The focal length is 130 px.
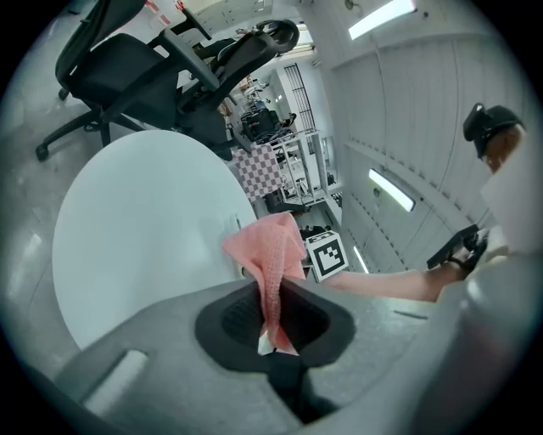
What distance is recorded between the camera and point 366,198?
3.231 metres

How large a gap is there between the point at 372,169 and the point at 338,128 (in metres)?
1.950

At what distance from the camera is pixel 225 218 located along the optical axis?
292 millimetres

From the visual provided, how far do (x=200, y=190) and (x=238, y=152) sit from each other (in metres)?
1.606

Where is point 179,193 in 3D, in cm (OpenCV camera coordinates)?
(-14.3, -3.3, 17.5)

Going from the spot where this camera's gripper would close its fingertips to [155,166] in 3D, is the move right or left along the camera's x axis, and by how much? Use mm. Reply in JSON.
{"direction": "left", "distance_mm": 168}

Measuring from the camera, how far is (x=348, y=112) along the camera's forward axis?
2.509m

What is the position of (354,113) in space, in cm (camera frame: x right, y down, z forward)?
(202.9, -246.8, 231.3)

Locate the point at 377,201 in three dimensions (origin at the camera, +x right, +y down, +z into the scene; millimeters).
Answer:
(2688, -321, 2701)

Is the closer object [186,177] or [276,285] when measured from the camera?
[276,285]

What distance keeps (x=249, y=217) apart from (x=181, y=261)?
0.293 meters

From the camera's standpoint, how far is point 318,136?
8.575 feet

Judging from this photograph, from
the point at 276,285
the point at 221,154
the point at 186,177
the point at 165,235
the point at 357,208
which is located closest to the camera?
the point at 276,285

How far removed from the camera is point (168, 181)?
15.6 cm

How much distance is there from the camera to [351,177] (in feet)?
12.168

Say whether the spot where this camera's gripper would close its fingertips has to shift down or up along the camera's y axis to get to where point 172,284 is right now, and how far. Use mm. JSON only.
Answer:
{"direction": "down", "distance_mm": 33}

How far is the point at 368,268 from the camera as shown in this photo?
12.555 ft

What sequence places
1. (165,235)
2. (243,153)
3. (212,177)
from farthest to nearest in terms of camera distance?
(243,153)
(212,177)
(165,235)

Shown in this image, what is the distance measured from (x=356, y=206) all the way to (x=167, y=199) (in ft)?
15.412

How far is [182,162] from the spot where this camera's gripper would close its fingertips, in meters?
0.231

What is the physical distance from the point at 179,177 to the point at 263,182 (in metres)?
1.662

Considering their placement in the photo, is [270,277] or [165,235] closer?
[270,277]

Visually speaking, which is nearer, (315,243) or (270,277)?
(270,277)

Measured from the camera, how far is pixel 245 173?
1761mm

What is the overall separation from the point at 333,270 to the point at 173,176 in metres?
0.307

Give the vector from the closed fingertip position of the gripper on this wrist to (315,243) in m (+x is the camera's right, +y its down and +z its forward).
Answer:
(0.069, -0.003, 0.105)

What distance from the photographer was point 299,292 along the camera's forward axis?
0.074 m
